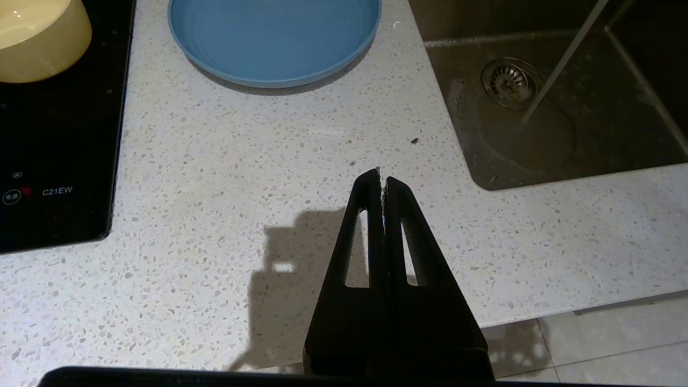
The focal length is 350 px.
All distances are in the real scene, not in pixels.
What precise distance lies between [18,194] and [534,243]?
0.396 meters

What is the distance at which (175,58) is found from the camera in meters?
0.328

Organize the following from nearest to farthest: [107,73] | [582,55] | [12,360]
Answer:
[12,360] → [107,73] → [582,55]

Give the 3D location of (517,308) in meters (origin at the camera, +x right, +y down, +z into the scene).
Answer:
(0.121, 0.077, 0.245)

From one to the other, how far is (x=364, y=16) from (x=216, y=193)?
22.4 centimetres

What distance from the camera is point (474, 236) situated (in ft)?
0.879

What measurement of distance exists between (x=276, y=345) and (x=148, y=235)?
128 mm

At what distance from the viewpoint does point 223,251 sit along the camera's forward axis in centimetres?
25.6

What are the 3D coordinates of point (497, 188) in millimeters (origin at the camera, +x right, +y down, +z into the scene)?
(126, -9, 287)

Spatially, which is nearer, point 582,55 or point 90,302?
point 90,302

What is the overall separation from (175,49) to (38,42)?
0.334 feet

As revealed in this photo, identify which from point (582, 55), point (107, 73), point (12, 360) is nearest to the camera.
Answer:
point (12, 360)

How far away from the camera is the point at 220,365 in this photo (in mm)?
223

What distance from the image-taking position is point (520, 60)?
62.6 cm

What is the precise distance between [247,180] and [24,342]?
0.180 metres

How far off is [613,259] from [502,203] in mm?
90

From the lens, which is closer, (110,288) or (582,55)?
(110,288)

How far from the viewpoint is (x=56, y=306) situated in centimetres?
23.6

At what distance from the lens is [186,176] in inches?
11.11

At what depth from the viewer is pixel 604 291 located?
0.252 meters

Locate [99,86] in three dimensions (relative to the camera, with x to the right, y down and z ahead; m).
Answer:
(-0.220, -0.100, 0.305)

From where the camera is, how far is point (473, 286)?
0.251 meters
